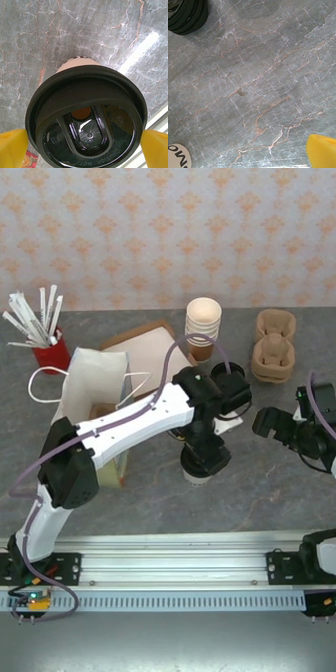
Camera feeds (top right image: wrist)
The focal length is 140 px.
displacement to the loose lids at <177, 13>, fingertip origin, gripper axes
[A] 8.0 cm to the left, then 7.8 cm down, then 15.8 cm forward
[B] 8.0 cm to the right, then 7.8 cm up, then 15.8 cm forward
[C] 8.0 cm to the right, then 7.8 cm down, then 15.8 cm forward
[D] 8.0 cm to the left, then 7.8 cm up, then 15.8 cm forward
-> D
